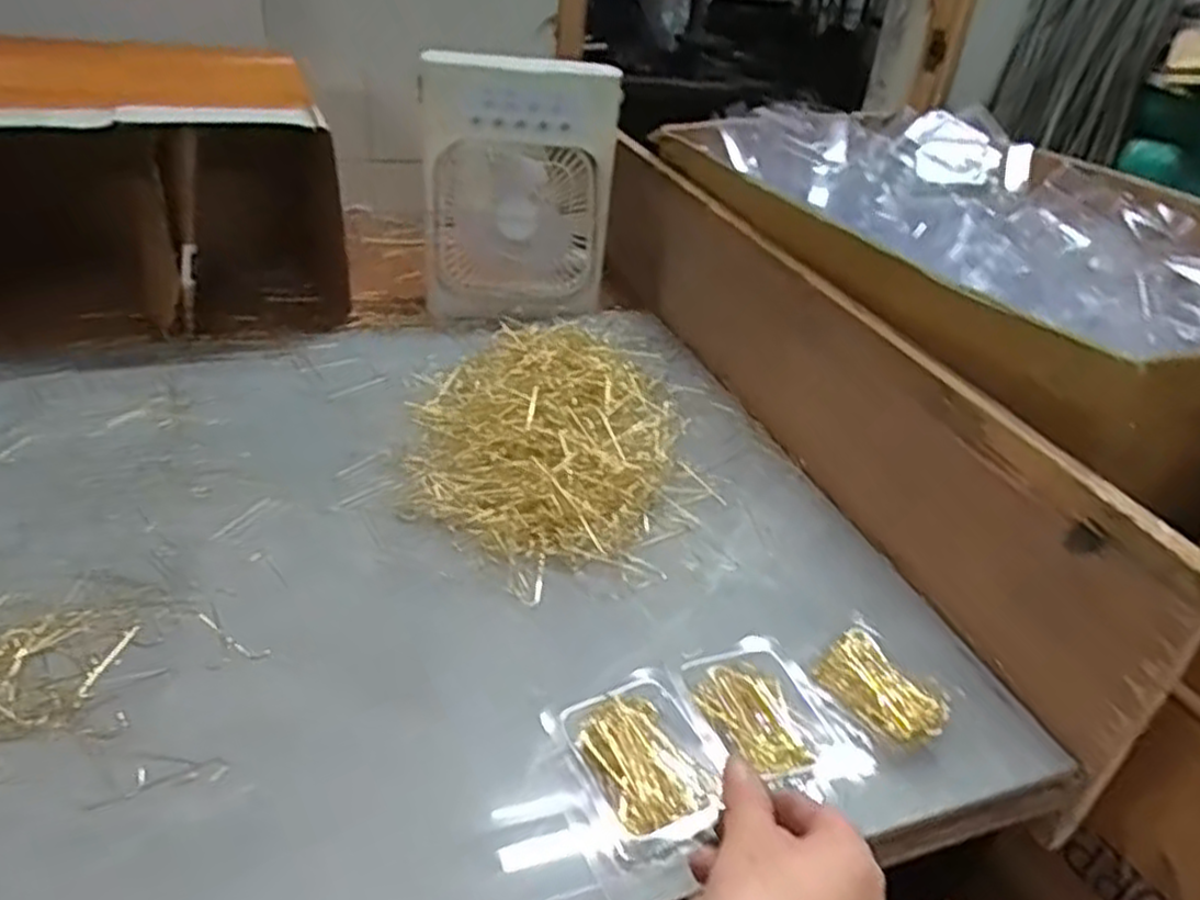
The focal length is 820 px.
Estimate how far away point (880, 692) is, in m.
0.45
